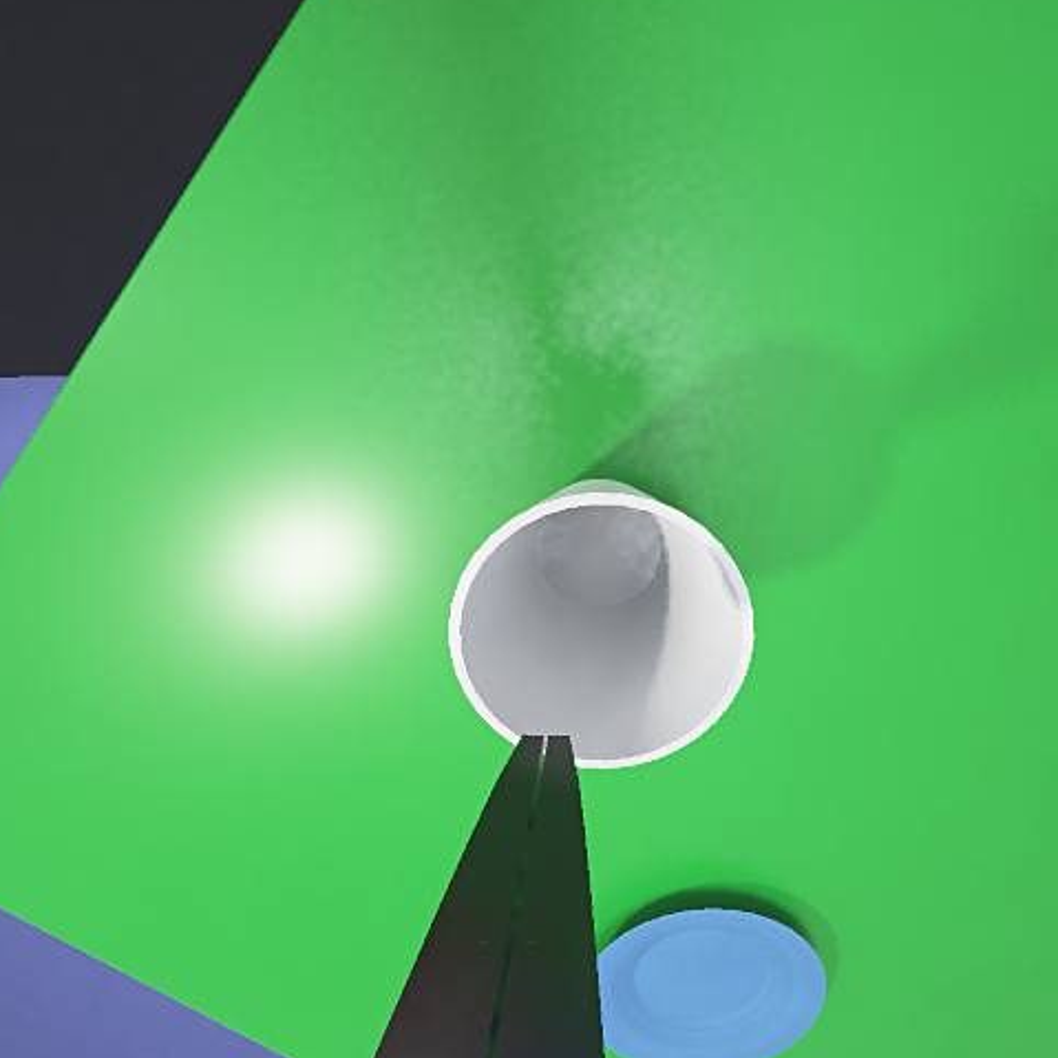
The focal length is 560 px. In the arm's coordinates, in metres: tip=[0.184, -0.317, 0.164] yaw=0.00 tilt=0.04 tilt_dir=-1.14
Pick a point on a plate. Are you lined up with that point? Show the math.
Plate: pixel (707, 990)
Spot straight below the gripper: (572, 556)
Gap right in the image ~ 0.083 m
Gap up in the image ~ -0.280 m
Image right, in the arm's axes = (cos(yaw), sin(yaw)) = (cos(0.00), sin(0.00)) = (1.000, 0.000)
Image up, in the arm's axes = (-sin(yaw), cos(yaw)) = (0.000, 1.000)
Move = gap right * image right + gap up * image up = 0.083 * (1.000, 0.000) + (-0.280) * (0.000, 1.000) = (0.083, -0.280) m
New position = tip + move = (0.184, -0.317) + (0.083, -0.280) = (0.267, -0.597) m
Length of the move = sqrt(0.083**2 + (-0.280)**2) = 0.292 m
Lined up (within 0.02 m)? 0.292 >= 0.02, so no
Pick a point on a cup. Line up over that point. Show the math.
Cup: pixel (601, 626)
Spot straight below the gripper: (572, 556)
Gap right in the image ~ 0.013 m
Gap up in the image ~ -0.026 m
Image right, in the arm's axes = (cos(yaw), sin(yaw)) = (cos(0.00), sin(0.00)) = (1.000, 0.000)
Image up, in the arm's axes = (-sin(yaw), cos(yaw)) = (0.000, 1.000)
Move = gap right * image right + gap up * image up = 0.013 * (1.000, 0.000) + (-0.026) * (0.000, 1.000) = (0.013, -0.026) m
New position = tip + move = (0.184, -0.317) + (0.013, -0.026) = (0.197, -0.343) m
Length of the move = sqrt(0.013**2 + (-0.026)**2) = 0.029 m
Lined up before the move (within 0.02 m)? 0.029 >= 0.02, so no
